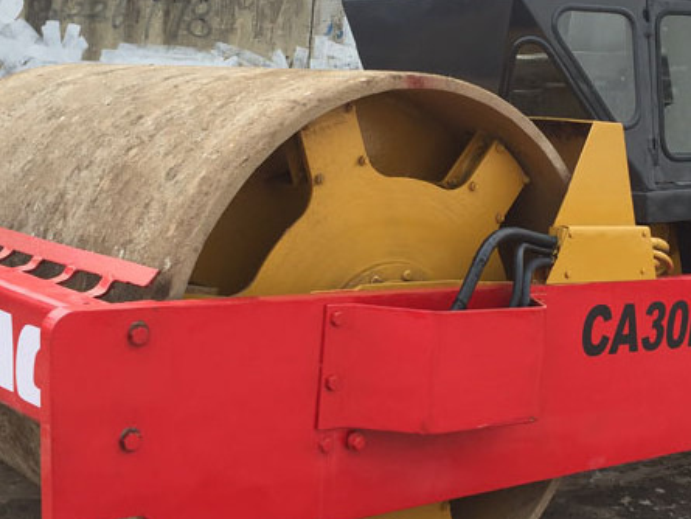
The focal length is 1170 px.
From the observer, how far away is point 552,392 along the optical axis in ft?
9.35

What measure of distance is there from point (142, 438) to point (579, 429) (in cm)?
116

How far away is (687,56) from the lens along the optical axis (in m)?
3.60

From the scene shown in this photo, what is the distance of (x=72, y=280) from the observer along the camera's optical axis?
2.59 metres

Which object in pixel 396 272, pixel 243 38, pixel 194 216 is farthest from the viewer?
pixel 243 38

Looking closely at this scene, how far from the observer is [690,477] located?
13.3 ft

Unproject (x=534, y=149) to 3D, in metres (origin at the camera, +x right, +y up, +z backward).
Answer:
(0.48, 0.28, -2.93)

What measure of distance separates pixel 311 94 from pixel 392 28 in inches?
52.2

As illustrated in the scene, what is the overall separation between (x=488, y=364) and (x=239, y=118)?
2.56 ft

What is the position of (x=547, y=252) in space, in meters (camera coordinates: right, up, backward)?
(0.52, 0.02, -2.96)

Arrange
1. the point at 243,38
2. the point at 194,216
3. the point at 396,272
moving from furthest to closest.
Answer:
the point at 243,38
the point at 396,272
the point at 194,216

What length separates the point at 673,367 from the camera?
3094mm

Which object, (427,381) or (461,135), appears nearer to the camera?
(427,381)

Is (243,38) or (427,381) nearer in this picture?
(427,381)

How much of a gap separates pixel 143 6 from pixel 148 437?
310 inches

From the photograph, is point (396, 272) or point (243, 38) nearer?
point (396, 272)

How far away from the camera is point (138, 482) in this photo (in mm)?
2310

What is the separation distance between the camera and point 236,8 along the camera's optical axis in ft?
31.8

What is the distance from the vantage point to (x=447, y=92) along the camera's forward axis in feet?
9.00

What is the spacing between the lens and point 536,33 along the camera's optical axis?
10.8ft

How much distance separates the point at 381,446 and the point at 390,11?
1677 mm

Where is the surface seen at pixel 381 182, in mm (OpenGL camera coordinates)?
(86, 185, -2812)

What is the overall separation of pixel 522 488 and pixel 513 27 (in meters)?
1.29
